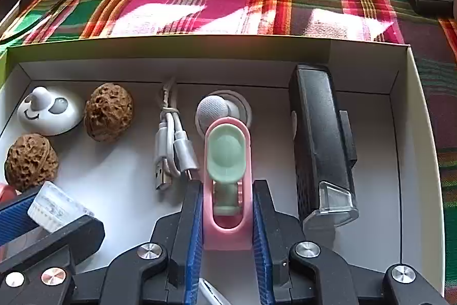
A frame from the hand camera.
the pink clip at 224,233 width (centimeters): 1.8
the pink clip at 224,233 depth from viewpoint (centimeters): 10.6
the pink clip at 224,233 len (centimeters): 5.0
